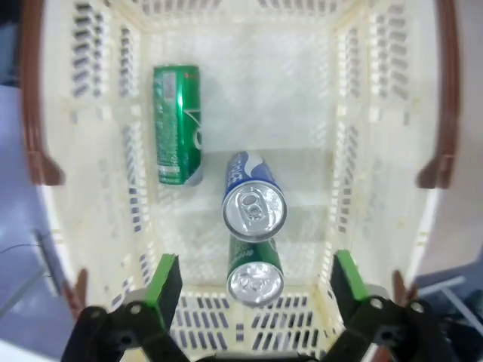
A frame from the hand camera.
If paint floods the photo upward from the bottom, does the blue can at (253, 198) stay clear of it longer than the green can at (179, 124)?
No

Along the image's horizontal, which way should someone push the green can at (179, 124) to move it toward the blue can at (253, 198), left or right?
Right

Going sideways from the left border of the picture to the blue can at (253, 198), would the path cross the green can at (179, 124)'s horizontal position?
Yes

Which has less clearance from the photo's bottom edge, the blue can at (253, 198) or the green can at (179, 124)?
The blue can

